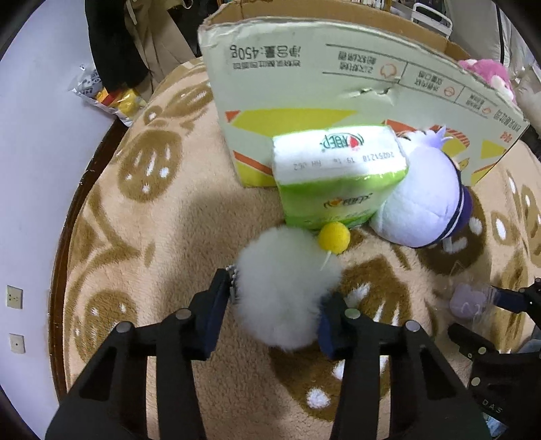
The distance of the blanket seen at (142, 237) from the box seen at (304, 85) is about 170 mm.
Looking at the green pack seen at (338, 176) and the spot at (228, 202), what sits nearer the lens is the green pack seen at (338, 176).
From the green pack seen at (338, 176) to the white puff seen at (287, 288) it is 53 mm.
